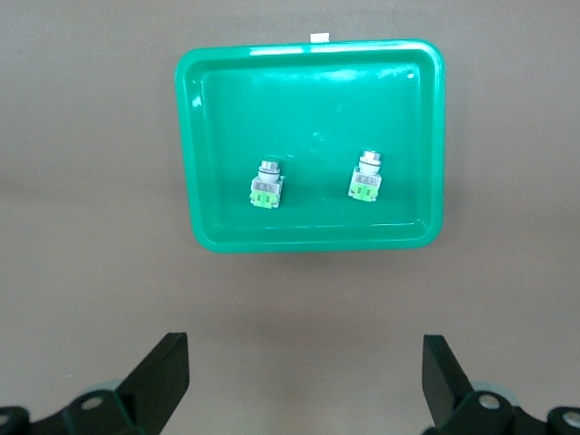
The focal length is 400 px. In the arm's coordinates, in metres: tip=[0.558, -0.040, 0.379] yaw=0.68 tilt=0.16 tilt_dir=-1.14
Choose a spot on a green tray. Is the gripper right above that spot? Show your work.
Green tray: at (309, 46)
Going straight down, the gripper lands at: (335, 170)
Error right in the image ~ -0.030 m
Error up in the image ~ 0.157 m
Image right, in the arm's axes = (cos(yaw), sin(yaw)) = (cos(0.68), sin(0.68)) = (0.778, 0.629)
Image up, in the arm's axes = (-sin(yaw), cos(yaw)) = (-0.629, 0.778)
Move = error right * image right + error up * image up = -0.030 * (0.778, 0.629) + 0.157 * (-0.629, 0.778) = (-0.122, 0.103) m
Goal = tip + move = (0.558, -0.040) + (-0.122, 0.103) = (0.436, 0.063) m
Length of the move = sqrt((-0.122)**2 + 0.103**2) = 0.160 m
Lined up (within 0.02 m)? 0.160 >= 0.02, so no
